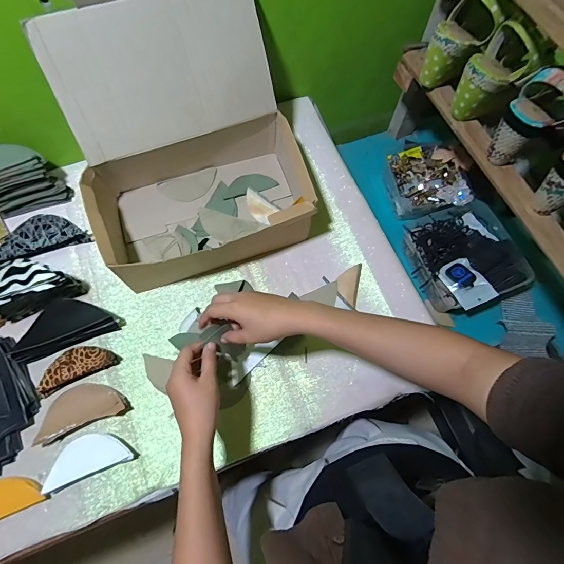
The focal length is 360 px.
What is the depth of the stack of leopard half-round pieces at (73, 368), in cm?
55.3
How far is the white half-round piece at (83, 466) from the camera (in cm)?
51.0
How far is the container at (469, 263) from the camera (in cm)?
72.4
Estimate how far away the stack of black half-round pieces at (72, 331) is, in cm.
56.4
